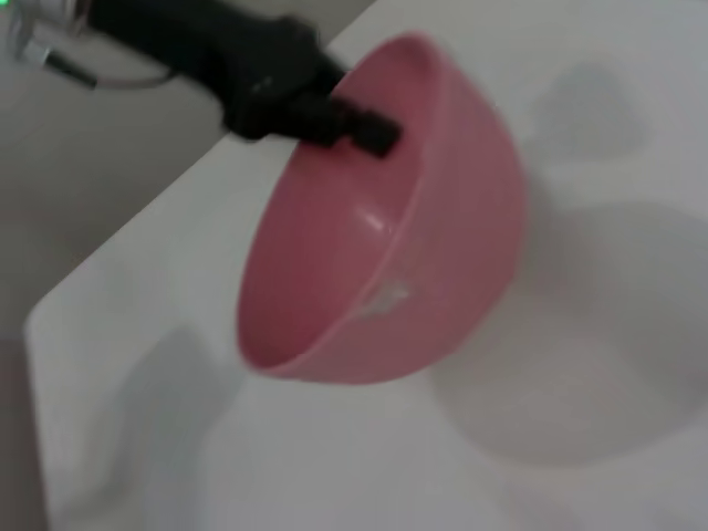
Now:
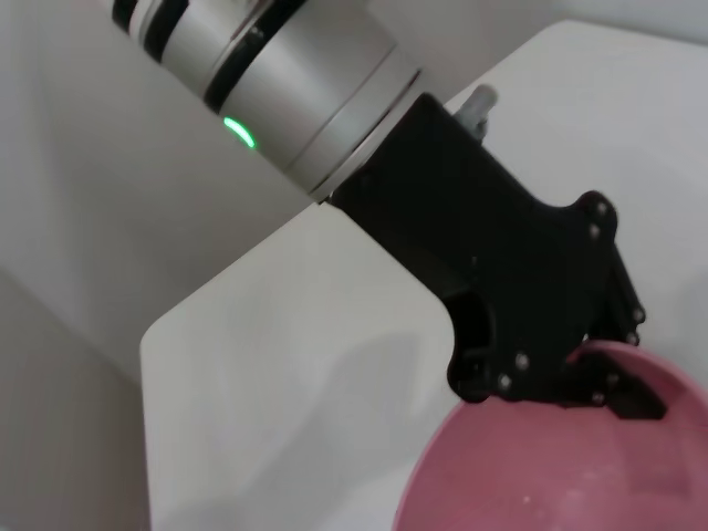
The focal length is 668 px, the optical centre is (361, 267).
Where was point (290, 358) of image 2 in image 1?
[181, 323]
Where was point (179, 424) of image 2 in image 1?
[68, 405]
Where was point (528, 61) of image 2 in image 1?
out of view
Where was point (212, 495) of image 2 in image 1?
[105, 475]
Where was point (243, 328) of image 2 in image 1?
[132, 296]
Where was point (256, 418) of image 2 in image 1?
[147, 390]
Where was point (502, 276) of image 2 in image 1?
moved
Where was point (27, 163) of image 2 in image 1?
out of view
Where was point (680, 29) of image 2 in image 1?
out of view
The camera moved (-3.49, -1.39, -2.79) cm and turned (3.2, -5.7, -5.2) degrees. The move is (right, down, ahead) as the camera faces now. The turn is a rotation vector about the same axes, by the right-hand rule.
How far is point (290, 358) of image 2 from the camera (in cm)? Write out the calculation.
In image 1: (181, 323)
Lens distortion: small
With the camera's turn undone = (181, 323) rotated by (-3.2, 5.7, 5.2) degrees = (244, 346)
Parallax in x = 244 - 290 = -46 px
Pixels from centre = 244 - 361 = -117 px
Depth = (focal length * move right - pixels from centre * move ahead) / parallax = (668 * (-3.49) - (-117) * (-2.79)) / (-46) = (-2331.32 - 326.43) / (-46) = -2657.75 / (-46) = 57.8 cm
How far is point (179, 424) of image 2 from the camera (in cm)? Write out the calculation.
In image 1: (68, 405)
Lens distortion: small
With the camera's turn undone = (68, 405) rotated by (-3.2, 5.7, 5.2) degrees = (129, 415)
Parallax in x = 129 - 179 = -50 px
Pixels from centre = 129 - 361 = -232 px
Depth = (focal length * move right - pixels from centre * move ahead) / parallax = (668 * (-3.49) - (-232) * (-2.79)) / (-50) = (-2331.32 - 647.28) / (-50) = -2978.6 / (-50) = 59.6 cm
